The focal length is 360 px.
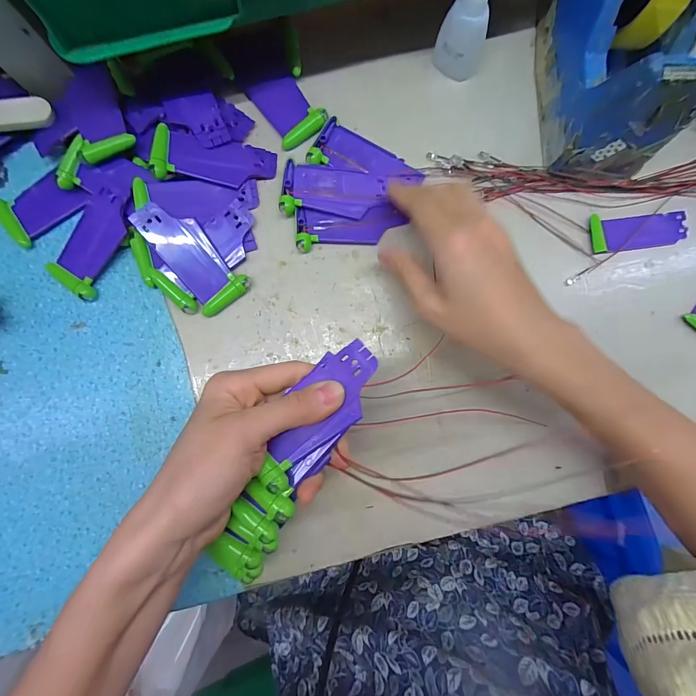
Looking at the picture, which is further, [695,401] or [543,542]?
[543,542]

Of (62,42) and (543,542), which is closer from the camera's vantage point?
(62,42)

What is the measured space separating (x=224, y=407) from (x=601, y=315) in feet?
0.957

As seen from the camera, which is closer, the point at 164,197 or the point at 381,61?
the point at 164,197

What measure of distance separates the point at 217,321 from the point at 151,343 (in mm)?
53

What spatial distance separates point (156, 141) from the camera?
10.67 inches

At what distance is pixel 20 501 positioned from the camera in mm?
271

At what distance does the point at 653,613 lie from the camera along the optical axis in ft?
0.693

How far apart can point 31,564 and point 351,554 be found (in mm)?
239

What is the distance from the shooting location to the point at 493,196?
0.952ft

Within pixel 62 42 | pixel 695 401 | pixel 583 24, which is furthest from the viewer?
pixel 695 401

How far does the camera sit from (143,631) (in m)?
0.187

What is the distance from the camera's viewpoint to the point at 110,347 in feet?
0.921

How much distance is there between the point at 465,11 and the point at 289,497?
0.345 m

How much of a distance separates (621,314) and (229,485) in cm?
31.3

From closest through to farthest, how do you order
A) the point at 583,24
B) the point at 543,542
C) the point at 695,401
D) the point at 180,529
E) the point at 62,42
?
1. the point at 180,529
2. the point at 62,42
3. the point at 583,24
4. the point at 695,401
5. the point at 543,542

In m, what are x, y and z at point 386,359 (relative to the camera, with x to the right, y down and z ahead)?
(0.030, 0.009, 0.285)

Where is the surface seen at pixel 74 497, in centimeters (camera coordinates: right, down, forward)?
(-20.6, 11.3, 27.1)

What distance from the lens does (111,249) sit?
276 millimetres

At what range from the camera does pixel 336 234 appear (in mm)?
286

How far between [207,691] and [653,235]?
118.7cm

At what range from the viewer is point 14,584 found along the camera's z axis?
26.5 centimetres

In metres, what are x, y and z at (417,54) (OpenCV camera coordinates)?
(0.058, -0.243, 0.297)
